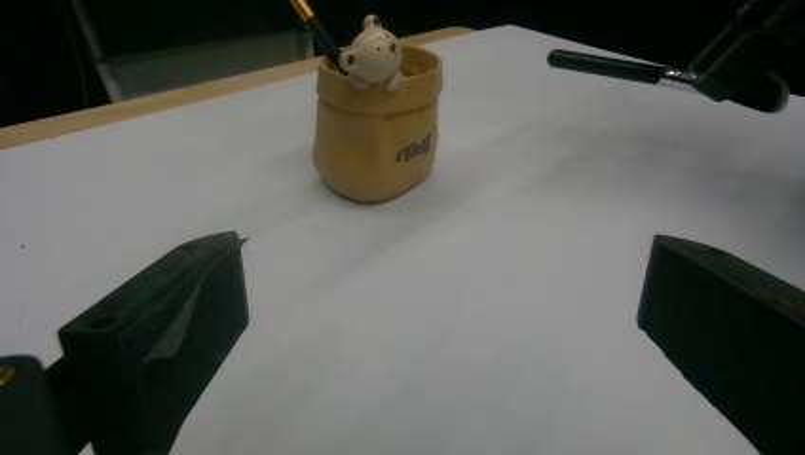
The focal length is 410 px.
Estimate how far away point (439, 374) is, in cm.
17.3
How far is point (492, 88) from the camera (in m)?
0.431
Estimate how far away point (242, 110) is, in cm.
36.6
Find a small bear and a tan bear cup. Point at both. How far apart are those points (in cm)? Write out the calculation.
Small bear: at (371, 61), depth: about 20.2 cm
Tan bear cup: at (376, 141), depth: about 23.6 cm
Offset in the image plane: about 3.2 cm
Depth offset = 23.6 - 20.2 = 3.4 cm
Straight-line distance = sqrt(offset in the image plane^2 + depth offset^2) = sqrt(3.2^2 + 3.4^2) = 4.7 cm
